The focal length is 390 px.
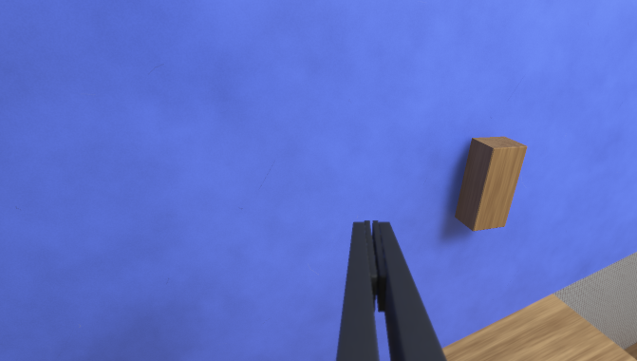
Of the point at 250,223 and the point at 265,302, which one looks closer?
the point at 250,223

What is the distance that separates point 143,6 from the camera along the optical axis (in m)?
0.21

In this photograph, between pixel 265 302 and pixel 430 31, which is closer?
pixel 430 31

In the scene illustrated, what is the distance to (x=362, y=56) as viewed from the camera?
25.1 cm

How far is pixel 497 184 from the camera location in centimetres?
29.6

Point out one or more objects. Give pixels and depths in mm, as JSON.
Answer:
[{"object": "block", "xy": [489, 181], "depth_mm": 292}]

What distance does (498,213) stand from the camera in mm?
308

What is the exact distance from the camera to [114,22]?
0.678 ft

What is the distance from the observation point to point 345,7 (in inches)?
9.30

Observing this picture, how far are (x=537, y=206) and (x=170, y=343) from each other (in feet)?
1.10

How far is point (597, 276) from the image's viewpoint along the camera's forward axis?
160.4 cm

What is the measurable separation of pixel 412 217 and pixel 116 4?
24.0 cm

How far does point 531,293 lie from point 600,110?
0.655 feet

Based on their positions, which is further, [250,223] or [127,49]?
[250,223]

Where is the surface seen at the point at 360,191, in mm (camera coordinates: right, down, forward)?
(32, 8, 292)

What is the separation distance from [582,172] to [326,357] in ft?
0.97

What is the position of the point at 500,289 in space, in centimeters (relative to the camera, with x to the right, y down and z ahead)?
(18.8, 11.2, 39.1)

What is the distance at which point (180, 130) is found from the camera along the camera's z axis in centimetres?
23.7
